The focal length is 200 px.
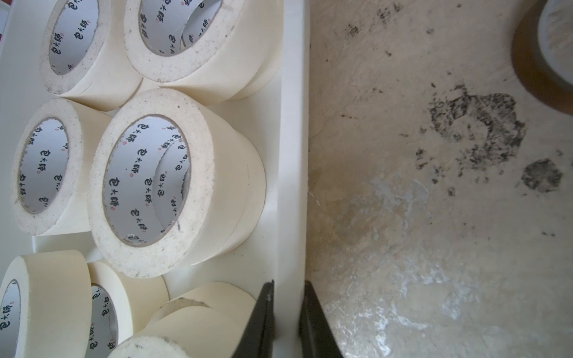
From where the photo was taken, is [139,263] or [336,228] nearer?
[139,263]

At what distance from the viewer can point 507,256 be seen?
12.2cm

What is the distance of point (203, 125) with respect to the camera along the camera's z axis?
0.386 feet

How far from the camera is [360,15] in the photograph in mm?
172

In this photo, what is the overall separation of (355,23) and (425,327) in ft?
0.727

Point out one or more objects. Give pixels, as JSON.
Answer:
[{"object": "storage box", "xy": [294, 154]}]

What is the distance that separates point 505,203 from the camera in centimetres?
12.6

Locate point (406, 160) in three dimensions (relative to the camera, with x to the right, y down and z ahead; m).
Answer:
(0.089, -0.012, 0.147)

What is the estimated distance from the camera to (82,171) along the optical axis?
0.159 metres

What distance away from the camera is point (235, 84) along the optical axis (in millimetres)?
151

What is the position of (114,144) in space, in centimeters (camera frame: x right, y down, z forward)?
(-12.2, -2.3, 14.4)

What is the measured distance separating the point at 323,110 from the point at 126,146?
156 millimetres

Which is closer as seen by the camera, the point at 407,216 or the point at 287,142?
the point at 287,142

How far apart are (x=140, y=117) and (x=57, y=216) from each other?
0.108 metres

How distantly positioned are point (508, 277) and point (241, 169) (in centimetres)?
17.6

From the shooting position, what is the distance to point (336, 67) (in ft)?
0.571

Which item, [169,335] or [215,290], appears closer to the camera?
[169,335]

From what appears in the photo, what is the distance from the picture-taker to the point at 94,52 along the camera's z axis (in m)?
0.169
